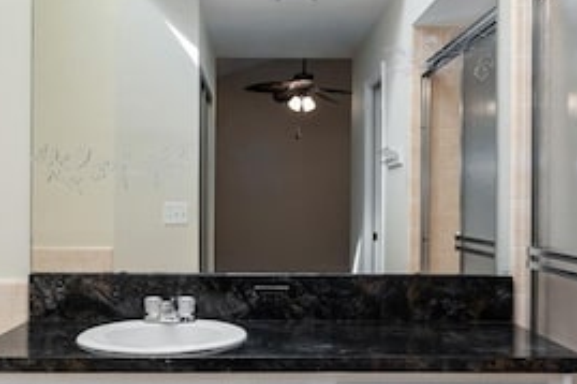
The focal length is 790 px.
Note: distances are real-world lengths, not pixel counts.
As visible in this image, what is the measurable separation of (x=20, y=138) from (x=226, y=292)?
2.66ft

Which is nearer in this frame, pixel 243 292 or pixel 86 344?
pixel 86 344

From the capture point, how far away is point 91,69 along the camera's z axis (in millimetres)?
2462

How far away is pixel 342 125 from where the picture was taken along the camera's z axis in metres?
2.51

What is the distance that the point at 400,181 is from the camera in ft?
8.24

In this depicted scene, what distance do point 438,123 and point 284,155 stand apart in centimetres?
50

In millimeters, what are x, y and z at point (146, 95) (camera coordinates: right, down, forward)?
(-447, -304, 2473)

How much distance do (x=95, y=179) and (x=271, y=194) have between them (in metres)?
0.56

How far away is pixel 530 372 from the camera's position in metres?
1.92

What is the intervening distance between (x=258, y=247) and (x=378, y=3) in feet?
2.84

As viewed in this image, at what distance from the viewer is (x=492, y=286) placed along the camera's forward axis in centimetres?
249

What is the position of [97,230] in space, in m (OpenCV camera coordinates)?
(-0.60, 0.12, 2.46)

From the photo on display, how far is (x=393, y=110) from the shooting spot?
8.24 feet

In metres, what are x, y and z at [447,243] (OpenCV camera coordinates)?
(0.51, 0.16, 2.53)

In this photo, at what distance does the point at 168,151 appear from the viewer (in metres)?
2.47

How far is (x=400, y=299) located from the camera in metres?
2.49

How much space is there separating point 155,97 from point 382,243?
0.85 meters

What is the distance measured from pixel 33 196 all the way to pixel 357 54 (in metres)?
1.12

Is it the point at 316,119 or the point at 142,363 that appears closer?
the point at 142,363

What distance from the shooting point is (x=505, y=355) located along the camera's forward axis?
1930 mm
